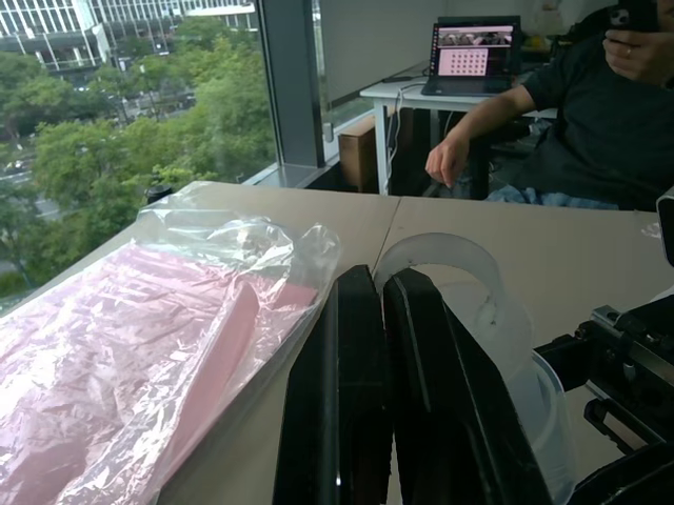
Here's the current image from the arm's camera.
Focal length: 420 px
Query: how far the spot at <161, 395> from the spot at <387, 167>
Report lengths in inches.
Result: 46.6 inches
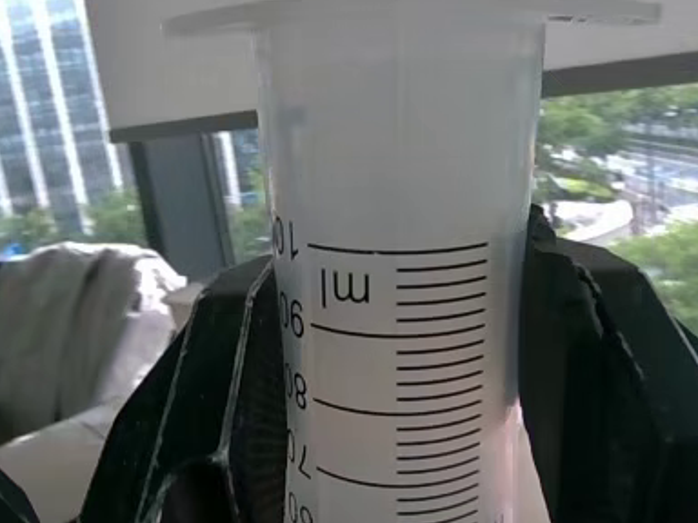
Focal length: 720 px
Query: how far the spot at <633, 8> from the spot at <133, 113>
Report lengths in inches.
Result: 36.0 inches
